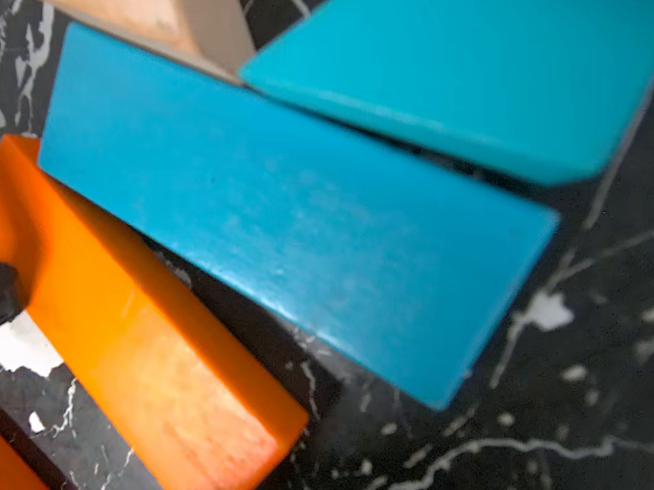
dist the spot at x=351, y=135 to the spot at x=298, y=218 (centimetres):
1.3
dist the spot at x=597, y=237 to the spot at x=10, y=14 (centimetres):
13.4
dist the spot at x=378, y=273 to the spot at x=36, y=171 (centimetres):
7.2
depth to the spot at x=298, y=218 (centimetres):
6.9
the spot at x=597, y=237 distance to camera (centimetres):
7.6
